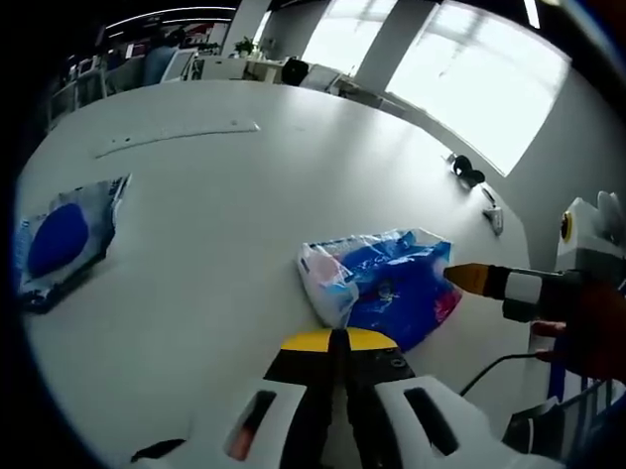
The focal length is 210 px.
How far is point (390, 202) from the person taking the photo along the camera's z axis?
296 mm

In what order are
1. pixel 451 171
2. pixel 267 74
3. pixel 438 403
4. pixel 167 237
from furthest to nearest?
pixel 267 74, pixel 451 171, pixel 167 237, pixel 438 403

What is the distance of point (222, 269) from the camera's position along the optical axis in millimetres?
147

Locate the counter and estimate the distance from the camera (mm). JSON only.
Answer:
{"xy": [243, 204], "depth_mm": 198}

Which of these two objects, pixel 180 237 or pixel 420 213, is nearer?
pixel 180 237

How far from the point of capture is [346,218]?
0.769 feet

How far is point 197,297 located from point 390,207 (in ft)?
0.857

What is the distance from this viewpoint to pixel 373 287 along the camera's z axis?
131mm

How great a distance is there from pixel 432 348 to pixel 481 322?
114mm

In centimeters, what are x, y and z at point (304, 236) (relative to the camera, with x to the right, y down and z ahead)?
(-0.8, 0.2, 19.6)

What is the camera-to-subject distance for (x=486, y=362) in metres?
0.146

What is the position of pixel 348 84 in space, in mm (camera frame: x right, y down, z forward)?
(419, -1984, 2236)

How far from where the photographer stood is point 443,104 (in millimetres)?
1650

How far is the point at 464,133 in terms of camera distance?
1.582m

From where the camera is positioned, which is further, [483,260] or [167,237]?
[483,260]

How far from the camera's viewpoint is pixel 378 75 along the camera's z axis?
2.099m

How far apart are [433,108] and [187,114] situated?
2454 millimetres

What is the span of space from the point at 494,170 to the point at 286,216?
2.226 m
